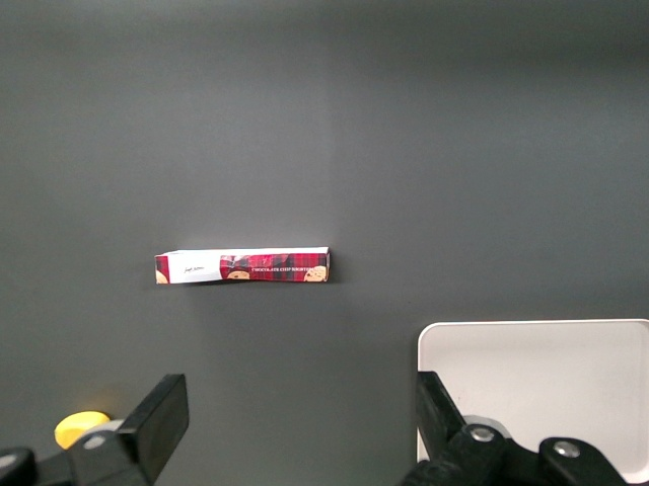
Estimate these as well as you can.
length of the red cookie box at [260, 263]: 23.2 cm.
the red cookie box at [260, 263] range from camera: 52.3 cm.
